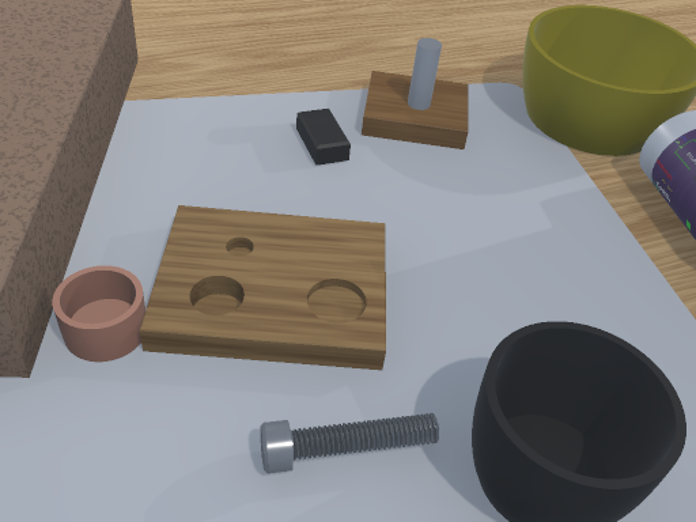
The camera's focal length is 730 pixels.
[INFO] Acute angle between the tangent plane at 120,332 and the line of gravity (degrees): 0
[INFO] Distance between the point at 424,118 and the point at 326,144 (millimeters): 67
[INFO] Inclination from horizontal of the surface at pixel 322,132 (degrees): 0
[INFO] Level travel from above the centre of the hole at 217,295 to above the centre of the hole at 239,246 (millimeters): 32
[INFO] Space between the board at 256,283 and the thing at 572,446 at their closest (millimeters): 45
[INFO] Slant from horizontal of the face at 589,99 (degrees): 85
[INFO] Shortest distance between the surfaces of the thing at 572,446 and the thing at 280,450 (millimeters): 12
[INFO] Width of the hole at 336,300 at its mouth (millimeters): 26
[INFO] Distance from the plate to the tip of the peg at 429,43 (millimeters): 40
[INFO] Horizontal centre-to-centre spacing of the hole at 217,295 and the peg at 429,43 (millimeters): 196
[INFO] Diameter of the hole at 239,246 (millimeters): 13
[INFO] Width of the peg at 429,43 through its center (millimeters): 14
